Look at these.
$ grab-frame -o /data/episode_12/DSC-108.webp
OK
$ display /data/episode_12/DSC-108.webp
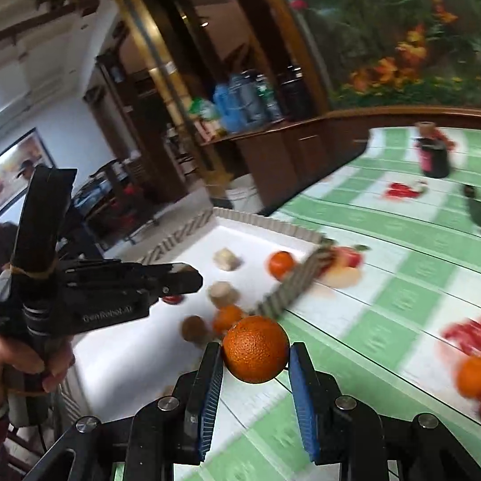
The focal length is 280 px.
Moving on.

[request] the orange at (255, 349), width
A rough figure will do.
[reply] 1 in
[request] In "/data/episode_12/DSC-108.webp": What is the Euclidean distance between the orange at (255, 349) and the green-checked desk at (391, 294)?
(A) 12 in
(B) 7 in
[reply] B
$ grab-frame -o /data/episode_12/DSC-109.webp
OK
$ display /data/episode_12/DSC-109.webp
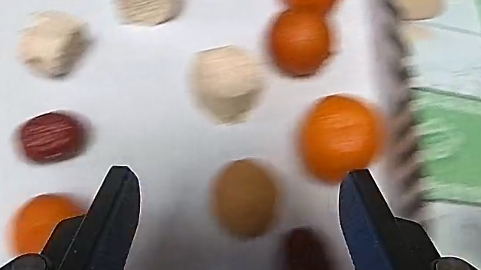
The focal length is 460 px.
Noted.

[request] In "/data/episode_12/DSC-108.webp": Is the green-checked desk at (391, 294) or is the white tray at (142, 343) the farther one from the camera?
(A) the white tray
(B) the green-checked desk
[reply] A
